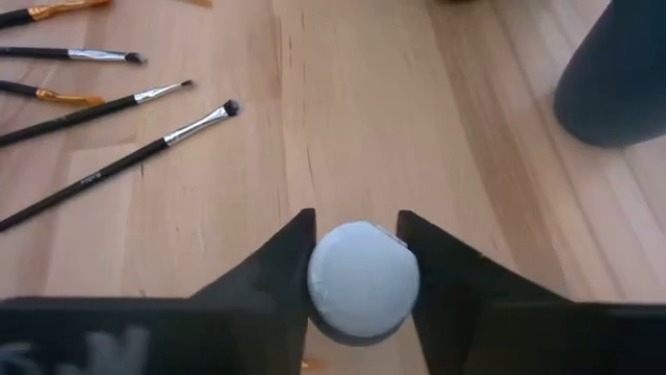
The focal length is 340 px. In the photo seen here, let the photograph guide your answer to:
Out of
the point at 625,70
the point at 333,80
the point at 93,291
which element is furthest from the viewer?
the point at 333,80

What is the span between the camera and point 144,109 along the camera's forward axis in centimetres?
21.8

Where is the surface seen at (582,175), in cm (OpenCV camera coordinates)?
(14.6, -0.8, 19.3)

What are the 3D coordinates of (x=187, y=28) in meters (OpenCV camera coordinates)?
(-0.104, -0.117, 0.244)

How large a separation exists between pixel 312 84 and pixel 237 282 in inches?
7.10

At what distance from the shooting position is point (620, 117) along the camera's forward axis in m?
0.171

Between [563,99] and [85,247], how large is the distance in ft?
0.942

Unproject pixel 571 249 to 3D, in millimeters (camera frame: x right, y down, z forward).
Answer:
(128, 32, 178)

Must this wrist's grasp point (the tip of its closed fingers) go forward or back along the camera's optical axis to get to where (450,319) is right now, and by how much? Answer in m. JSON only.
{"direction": "back", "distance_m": 0.042}

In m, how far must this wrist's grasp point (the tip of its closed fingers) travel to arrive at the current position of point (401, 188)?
0.091

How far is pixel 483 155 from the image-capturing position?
0.654ft

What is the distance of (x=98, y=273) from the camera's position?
180 millimetres

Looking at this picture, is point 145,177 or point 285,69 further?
point 285,69

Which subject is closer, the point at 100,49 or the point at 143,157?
the point at 143,157

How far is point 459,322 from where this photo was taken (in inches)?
2.50

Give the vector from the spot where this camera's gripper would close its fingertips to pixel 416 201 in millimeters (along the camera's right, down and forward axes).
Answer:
(38, -11, 81)

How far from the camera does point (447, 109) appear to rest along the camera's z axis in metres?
0.212

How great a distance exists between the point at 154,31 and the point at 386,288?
0.258 metres

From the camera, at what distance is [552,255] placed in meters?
0.176

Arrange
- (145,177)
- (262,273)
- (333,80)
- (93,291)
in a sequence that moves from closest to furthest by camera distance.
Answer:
(262,273) < (93,291) < (145,177) < (333,80)

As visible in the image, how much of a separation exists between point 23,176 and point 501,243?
281mm

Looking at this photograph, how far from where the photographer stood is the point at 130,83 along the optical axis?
227 millimetres

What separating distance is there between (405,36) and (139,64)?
0.186m

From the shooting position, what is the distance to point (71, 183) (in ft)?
0.657

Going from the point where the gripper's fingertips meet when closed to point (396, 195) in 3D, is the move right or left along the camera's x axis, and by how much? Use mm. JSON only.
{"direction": "right", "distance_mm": 27}

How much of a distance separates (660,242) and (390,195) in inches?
5.67

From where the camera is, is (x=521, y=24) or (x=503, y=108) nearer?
(x=503, y=108)
